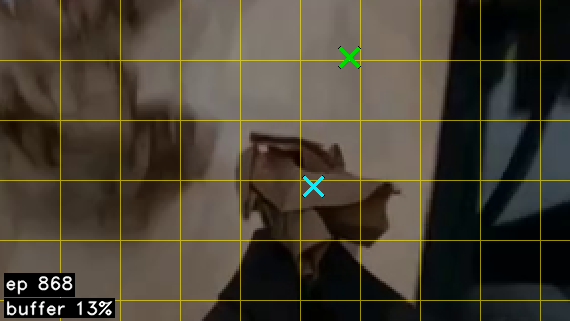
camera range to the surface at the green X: 18.6 centimetres
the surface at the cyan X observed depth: 9.9 centimetres
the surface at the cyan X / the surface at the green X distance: 9.7 centimetres
